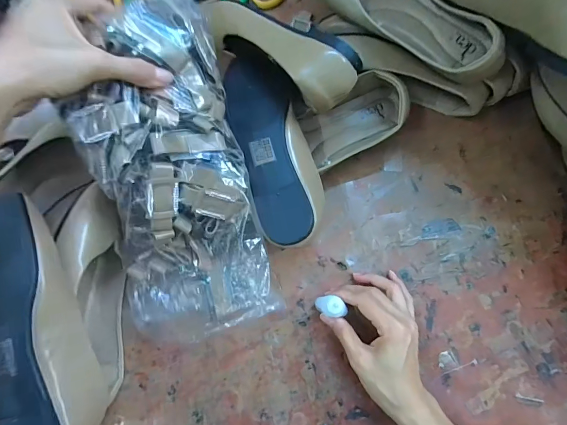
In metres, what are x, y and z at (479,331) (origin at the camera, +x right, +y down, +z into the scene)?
(0.216, 0.131, 0.382)

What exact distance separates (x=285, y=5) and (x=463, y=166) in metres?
0.336

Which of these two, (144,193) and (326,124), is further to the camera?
(326,124)

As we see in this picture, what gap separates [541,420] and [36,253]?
507 mm

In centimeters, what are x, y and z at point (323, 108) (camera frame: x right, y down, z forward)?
(4.2, -10.8, 36.9)

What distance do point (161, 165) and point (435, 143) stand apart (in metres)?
0.328

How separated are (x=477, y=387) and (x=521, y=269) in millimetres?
140

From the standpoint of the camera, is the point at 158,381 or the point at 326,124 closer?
the point at 158,381

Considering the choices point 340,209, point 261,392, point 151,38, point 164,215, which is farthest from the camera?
point 340,209

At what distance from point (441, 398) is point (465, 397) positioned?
26 millimetres

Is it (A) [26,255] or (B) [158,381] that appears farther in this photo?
(B) [158,381]

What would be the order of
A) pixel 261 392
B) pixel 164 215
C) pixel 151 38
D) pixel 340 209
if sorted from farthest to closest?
pixel 340 209 → pixel 261 392 → pixel 164 215 → pixel 151 38

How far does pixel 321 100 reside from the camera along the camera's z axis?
14.16 inches

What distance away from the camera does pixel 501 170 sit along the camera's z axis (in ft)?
1.416

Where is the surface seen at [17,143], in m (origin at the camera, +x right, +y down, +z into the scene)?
(-0.273, -0.071, 0.378)

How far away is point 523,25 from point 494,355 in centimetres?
32.6

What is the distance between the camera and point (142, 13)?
290mm

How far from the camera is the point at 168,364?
0.389m

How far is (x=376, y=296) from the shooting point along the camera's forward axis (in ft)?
1.168

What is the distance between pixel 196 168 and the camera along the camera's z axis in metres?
0.331

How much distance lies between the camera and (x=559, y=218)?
0.412 m

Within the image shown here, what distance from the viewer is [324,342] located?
1.264 ft

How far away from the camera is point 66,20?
270 millimetres
